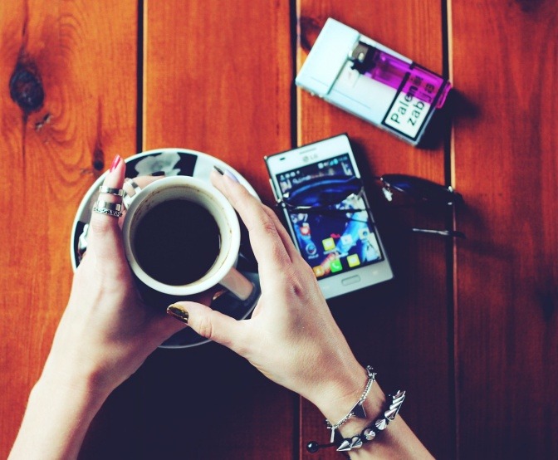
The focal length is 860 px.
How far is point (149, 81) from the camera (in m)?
0.681
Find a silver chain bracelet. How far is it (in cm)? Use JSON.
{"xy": [356, 407], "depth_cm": 60.6}
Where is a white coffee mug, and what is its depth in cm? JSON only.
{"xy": [222, 221], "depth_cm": 60.3}
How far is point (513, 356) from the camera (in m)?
0.685
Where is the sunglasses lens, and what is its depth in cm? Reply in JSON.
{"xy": [421, 188], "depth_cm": 67.5}
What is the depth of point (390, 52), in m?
0.687
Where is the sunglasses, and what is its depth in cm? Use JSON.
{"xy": [354, 193], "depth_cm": 67.7}
